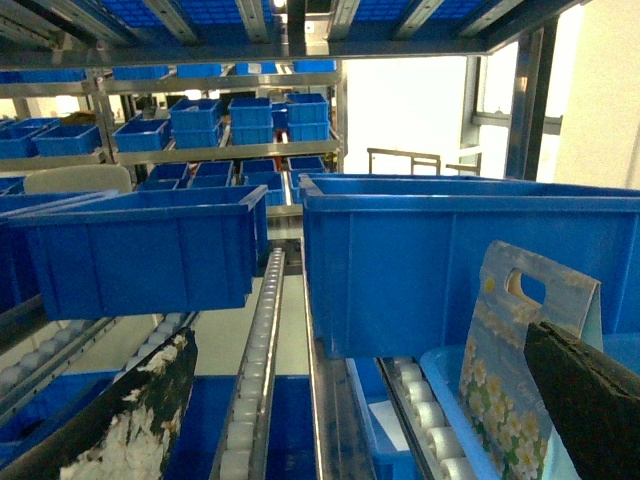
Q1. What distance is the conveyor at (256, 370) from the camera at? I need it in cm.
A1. 46.6 cm

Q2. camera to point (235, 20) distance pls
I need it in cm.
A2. 79.6 cm

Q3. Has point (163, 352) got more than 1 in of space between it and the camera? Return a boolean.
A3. true

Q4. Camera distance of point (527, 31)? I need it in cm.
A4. 77.3 cm

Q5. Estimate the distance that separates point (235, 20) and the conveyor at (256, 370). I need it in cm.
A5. 68.9 cm

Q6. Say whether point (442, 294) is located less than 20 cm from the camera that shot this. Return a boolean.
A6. false

